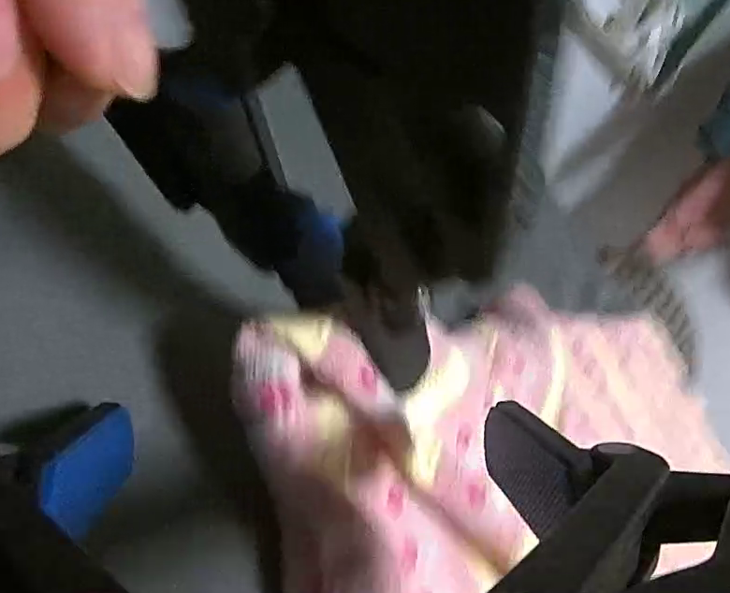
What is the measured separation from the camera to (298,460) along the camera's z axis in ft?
0.526

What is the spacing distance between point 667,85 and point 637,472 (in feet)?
4.002

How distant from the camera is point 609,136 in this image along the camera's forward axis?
136.4cm

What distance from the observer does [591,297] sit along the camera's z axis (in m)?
0.439

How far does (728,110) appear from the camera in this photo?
3.227ft

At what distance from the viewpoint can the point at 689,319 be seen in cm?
152.3

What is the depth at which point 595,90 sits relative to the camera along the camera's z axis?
115.7 centimetres

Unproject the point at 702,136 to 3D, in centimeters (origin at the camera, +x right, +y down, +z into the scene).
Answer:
(55.8, -25.3, 102.8)

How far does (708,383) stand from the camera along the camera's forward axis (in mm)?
1497

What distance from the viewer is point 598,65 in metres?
1.085

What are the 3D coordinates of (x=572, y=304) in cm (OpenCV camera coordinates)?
(12.3, 0.6, 40.0)

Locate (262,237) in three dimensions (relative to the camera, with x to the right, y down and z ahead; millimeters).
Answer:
(-22, -13, 148)

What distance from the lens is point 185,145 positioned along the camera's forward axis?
0.445 feet
